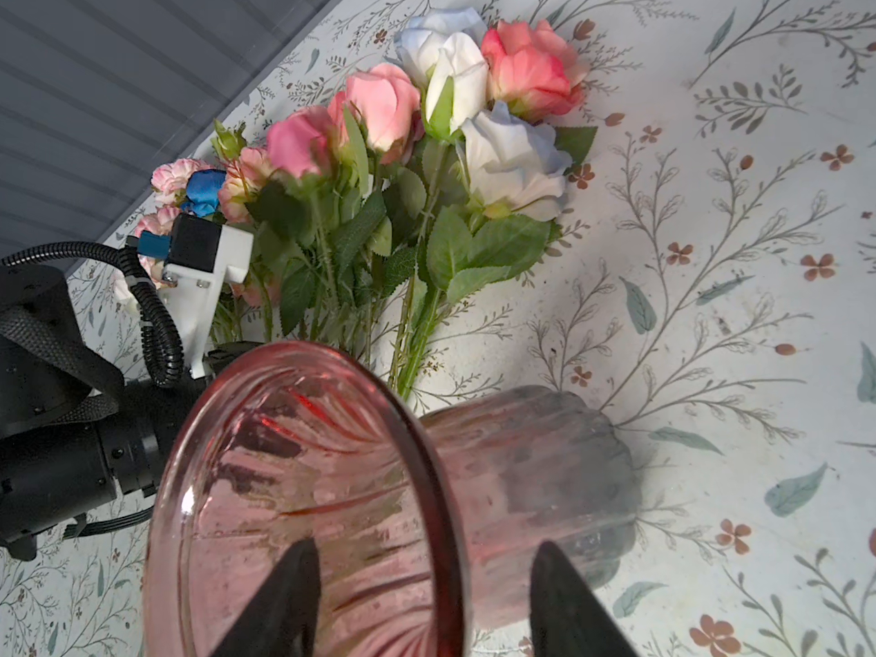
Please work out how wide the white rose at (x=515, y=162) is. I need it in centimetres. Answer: 6.2
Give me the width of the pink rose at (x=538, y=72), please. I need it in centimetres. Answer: 5.5
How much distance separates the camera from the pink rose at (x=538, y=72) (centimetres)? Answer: 28.2
